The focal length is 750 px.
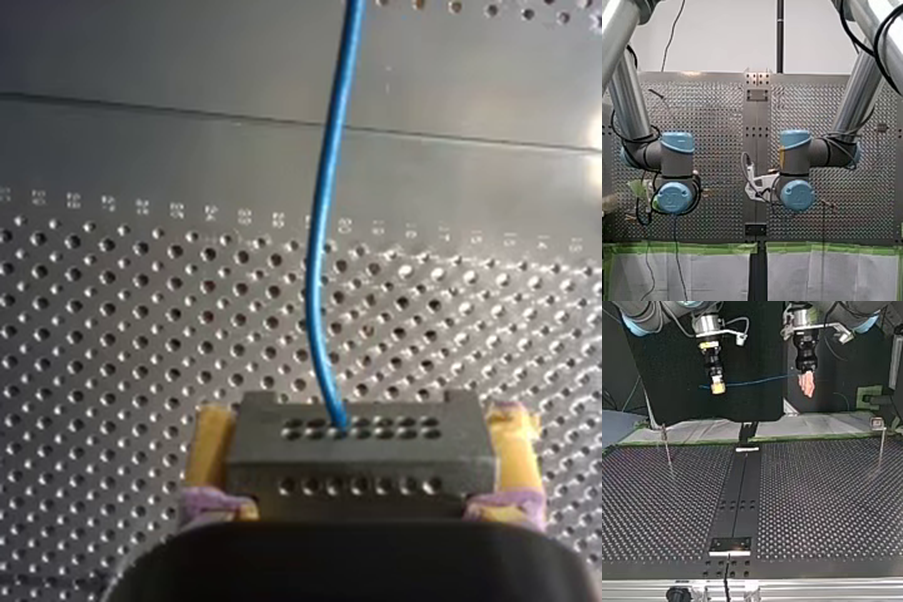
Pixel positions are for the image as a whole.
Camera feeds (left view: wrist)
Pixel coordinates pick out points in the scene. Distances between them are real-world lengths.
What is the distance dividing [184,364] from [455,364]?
0.174m

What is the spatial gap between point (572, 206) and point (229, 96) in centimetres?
21.4

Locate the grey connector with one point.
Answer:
[359,457]

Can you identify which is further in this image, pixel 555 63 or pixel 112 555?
pixel 112 555

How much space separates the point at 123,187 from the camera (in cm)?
45.9

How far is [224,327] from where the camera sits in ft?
1.572

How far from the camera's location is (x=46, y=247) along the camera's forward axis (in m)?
0.471

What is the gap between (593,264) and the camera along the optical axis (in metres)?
0.458

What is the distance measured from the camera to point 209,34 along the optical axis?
1.418 ft

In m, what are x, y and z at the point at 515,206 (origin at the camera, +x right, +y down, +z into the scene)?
(0.130, -0.057, 0.451)

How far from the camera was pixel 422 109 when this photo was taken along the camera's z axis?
1.437 ft

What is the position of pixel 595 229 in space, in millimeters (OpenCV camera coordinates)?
(180, -44, 452)

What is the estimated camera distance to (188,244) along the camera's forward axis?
46.6 cm

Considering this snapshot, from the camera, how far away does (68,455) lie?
1.660 feet

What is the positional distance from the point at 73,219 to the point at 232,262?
9.6 cm

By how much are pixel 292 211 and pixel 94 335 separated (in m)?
0.147
